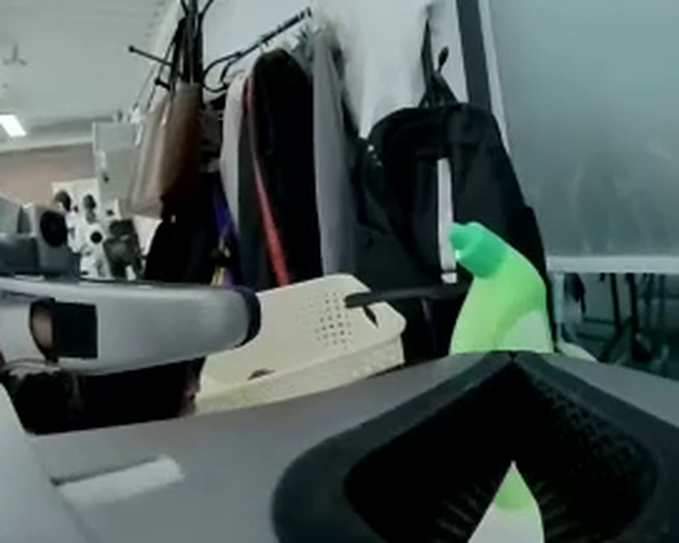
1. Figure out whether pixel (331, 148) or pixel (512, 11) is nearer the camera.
pixel (331, 148)
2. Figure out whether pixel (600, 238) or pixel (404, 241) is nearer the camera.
pixel (404, 241)
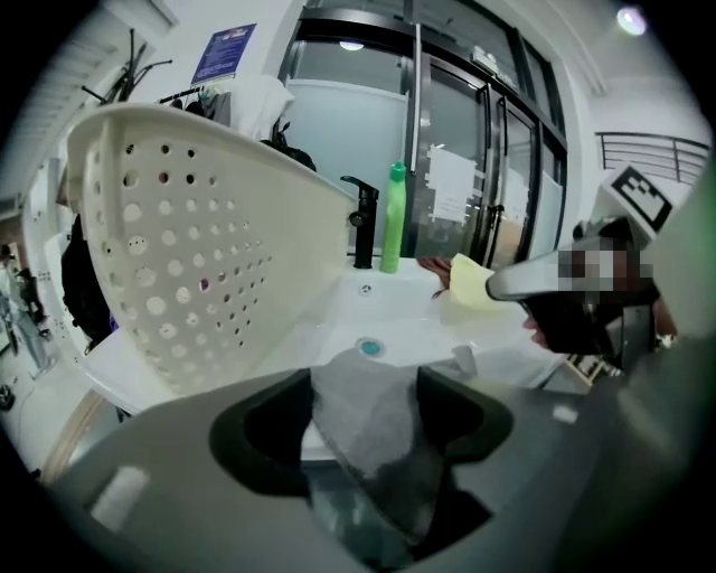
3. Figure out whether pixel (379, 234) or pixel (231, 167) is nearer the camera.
pixel (231, 167)
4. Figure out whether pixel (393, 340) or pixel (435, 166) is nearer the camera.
pixel (393, 340)
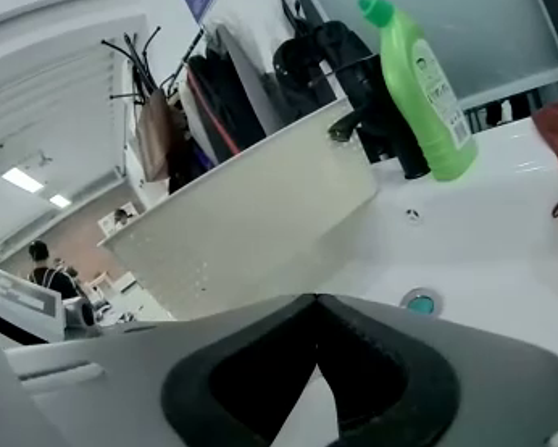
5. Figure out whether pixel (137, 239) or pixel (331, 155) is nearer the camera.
pixel (137, 239)
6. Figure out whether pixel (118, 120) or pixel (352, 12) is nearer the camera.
pixel (352, 12)
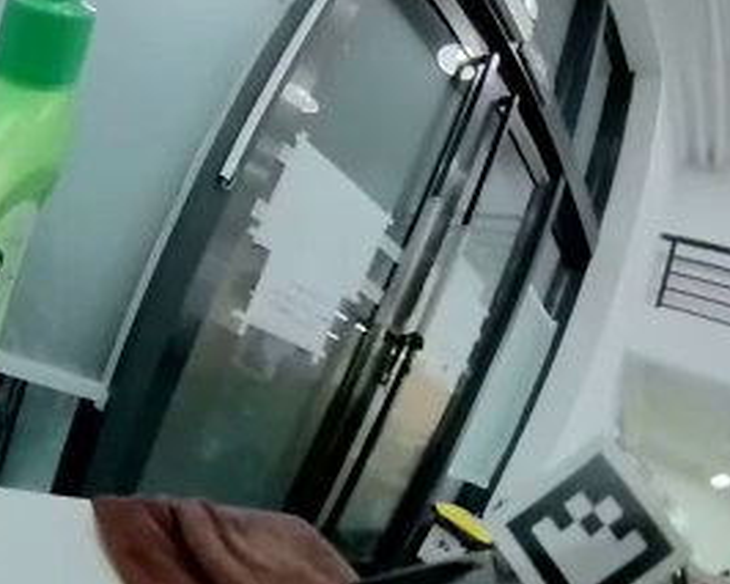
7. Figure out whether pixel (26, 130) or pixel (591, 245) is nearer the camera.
pixel (26, 130)
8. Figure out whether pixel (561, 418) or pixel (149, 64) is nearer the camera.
pixel (149, 64)
